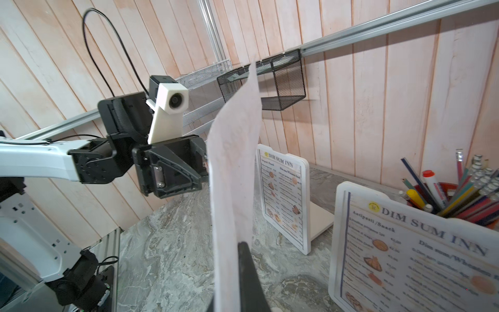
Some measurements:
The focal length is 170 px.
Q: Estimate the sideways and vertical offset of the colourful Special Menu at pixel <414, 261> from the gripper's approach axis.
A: 8.0 inches to the right and 4.2 inches down.
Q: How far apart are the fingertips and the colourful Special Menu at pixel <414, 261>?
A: Approximately 9.4 inches.
